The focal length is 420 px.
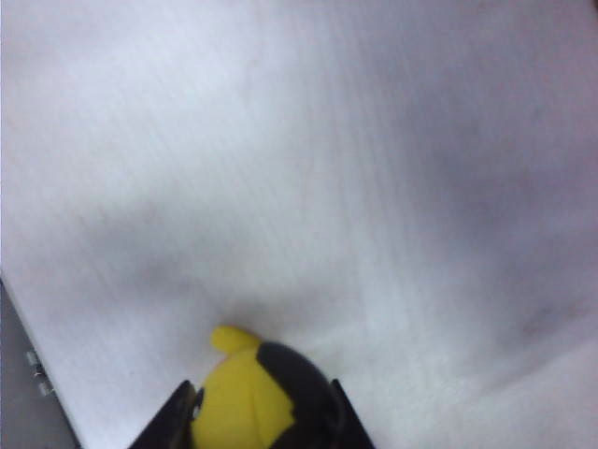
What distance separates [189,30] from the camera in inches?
4.94

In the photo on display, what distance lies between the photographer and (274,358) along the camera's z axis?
0.328 feet

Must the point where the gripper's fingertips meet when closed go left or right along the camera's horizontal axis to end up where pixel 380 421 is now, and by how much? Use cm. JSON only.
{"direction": "right", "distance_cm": 3.3}

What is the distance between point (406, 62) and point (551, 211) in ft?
0.22

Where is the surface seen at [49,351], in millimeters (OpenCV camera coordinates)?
(-71, 36, 119)

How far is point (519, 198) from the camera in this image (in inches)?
5.49

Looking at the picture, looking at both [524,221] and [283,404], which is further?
[524,221]

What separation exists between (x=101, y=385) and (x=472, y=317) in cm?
11.4

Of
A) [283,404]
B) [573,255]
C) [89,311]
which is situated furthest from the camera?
[573,255]

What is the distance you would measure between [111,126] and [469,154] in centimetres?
10.9

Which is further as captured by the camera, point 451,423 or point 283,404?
point 451,423

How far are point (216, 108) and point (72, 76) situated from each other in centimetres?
4.1

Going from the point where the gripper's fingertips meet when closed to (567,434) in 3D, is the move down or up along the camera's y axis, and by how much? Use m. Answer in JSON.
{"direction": "down", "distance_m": 0.033}

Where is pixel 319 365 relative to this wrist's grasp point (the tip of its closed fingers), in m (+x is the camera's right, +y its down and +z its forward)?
(0.013, 0.006, 0.034)

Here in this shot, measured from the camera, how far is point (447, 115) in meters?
0.14

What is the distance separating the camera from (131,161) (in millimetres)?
123

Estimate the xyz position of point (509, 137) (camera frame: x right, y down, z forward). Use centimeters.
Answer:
(6.7, -2.8, 13.9)

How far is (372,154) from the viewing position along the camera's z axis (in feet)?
0.43

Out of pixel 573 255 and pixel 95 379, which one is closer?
pixel 95 379

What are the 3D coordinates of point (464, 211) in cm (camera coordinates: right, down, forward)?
(5.1, -0.4, 13.7)

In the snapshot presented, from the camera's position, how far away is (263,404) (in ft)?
0.28

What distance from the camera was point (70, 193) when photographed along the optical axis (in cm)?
12.1

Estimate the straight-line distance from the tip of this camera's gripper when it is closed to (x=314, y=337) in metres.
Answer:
0.04

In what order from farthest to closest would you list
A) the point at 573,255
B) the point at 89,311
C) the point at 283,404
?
1. the point at 573,255
2. the point at 89,311
3. the point at 283,404

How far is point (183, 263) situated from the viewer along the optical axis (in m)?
0.12

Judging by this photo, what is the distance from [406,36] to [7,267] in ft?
0.45

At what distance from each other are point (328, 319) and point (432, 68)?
8.5 cm
